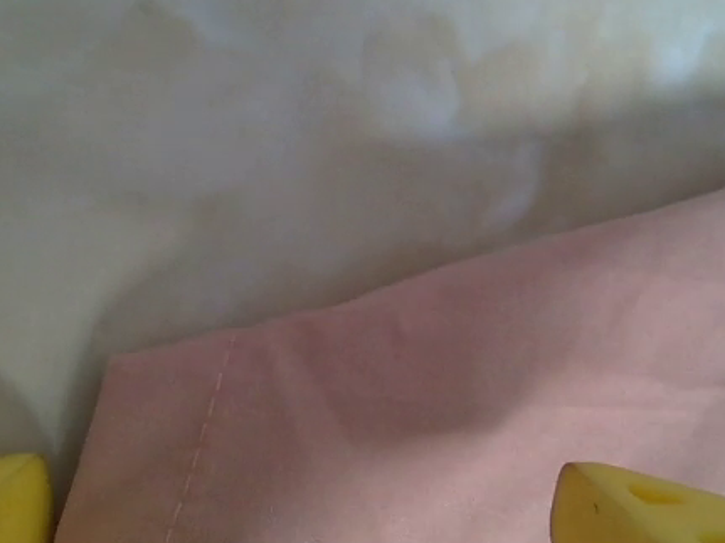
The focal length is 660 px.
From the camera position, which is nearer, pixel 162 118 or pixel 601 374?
pixel 162 118

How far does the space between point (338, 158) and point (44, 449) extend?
0.066 metres

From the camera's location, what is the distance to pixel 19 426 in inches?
3.62

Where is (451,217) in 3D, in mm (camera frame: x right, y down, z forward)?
(17, -11, 132)

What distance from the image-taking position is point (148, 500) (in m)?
0.096

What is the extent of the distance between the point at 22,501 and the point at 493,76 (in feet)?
0.361

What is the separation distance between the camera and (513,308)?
0.136 metres

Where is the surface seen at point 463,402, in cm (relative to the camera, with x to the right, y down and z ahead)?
(1.9, 2.5, 12.8)

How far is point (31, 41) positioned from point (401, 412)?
84mm

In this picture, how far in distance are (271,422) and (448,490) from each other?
39mm

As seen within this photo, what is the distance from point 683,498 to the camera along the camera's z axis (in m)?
0.083

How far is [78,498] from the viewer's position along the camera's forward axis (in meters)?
0.093

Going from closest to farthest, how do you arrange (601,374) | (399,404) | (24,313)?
(24,313)
(399,404)
(601,374)

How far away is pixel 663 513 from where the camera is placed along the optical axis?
0.079 metres

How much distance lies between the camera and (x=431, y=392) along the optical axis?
4.88 inches

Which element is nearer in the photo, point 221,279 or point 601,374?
point 221,279

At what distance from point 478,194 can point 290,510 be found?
70mm

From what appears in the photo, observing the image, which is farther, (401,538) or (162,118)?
(401,538)

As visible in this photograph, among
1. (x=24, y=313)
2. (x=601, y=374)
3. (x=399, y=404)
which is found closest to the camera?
(x=24, y=313)

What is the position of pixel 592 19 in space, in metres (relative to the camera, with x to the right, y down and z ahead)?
(0.050, -0.055, 0.146)

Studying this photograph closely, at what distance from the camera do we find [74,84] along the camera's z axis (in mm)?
90

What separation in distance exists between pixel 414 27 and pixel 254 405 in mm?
73

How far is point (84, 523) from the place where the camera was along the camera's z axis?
92 millimetres
